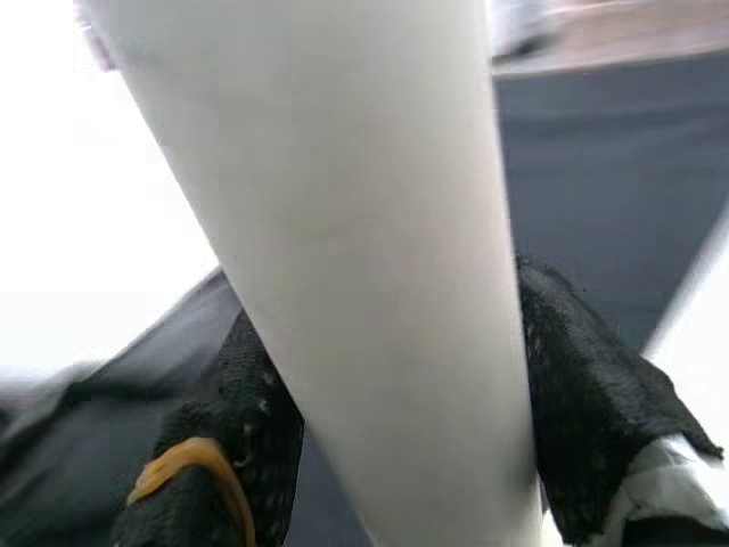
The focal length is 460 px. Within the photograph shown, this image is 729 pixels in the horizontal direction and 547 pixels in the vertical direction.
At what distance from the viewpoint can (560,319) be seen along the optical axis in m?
0.064

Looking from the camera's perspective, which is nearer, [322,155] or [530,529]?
[322,155]

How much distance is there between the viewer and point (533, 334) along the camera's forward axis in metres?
0.067

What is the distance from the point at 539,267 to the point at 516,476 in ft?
0.107

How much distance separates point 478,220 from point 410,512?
4.5 cm

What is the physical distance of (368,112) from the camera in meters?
0.049

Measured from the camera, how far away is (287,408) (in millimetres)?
63

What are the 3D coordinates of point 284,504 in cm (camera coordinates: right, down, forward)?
(-1.2, 3.3, 6.4)

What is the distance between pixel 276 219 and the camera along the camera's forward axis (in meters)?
0.054

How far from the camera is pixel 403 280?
0.171ft

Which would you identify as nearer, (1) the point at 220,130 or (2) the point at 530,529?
(1) the point at 220,130

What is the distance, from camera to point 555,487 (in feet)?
0.206

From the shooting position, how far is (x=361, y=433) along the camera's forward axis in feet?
0.199

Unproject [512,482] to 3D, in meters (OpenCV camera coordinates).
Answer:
(0.021, 0.032, 0.068)

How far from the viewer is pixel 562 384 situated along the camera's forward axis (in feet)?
0.202

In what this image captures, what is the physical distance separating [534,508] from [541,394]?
0.076ft

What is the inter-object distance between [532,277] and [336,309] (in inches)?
1.35

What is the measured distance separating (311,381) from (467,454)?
0.023 m

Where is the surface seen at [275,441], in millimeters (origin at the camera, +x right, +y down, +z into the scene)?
(-12, 23, 61)

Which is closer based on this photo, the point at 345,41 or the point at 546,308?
the point at 345,41

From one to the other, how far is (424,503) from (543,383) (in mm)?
24
